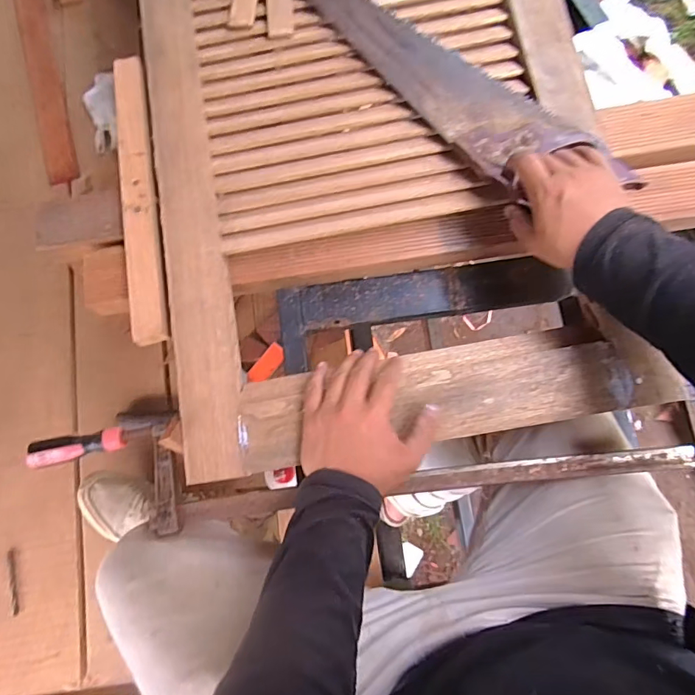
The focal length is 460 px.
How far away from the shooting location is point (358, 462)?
41.1cm

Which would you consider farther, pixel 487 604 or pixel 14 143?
pixel 14 143

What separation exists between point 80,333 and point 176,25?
643 millimetres

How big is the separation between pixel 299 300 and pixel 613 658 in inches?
17.29

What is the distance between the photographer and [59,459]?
0.486 meters

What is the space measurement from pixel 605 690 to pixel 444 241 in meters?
0.415

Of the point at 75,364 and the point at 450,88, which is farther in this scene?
the point at 75,364

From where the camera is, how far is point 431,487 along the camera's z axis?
0.464 metres

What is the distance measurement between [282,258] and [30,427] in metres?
0.720

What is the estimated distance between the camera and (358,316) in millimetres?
567

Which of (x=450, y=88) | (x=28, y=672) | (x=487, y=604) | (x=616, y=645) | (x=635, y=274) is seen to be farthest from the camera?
(x=28, y=672)

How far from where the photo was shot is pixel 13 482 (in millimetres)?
881

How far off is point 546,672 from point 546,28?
63.1 centimetres

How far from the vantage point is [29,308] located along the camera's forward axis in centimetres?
94.0

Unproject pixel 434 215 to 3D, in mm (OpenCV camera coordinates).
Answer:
(97, -150, 513)

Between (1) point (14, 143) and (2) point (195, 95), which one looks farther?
(1) point (14, 143)

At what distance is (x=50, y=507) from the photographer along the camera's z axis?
87.9 centimetres

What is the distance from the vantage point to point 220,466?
0.456 meters

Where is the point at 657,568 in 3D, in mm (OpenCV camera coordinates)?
(278, 198, 424)

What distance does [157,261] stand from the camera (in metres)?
0.502

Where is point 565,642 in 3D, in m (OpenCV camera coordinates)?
(0.154, 0.208, 0.333)

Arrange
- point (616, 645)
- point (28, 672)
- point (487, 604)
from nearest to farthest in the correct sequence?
point (616, 645)
point (487, 604)
point (28, 672)

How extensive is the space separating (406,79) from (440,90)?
0.043m
